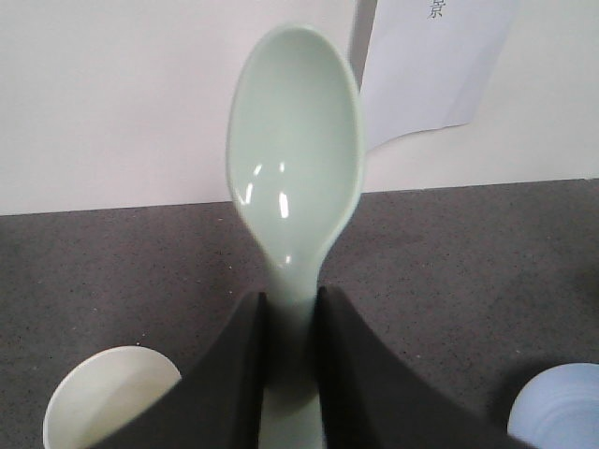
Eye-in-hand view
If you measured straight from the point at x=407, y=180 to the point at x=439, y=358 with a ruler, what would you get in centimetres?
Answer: 26.4 cm
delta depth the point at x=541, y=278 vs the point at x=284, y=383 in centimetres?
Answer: 45.0 cm
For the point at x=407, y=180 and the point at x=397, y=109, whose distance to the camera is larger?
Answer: the point at x=407, y=180
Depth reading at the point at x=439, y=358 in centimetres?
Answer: 47.2 cm
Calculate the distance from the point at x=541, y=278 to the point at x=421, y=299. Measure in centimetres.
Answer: 16.0 cm
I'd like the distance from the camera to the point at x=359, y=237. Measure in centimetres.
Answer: 58.9 cm
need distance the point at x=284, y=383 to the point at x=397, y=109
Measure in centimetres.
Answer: 45.7 cm
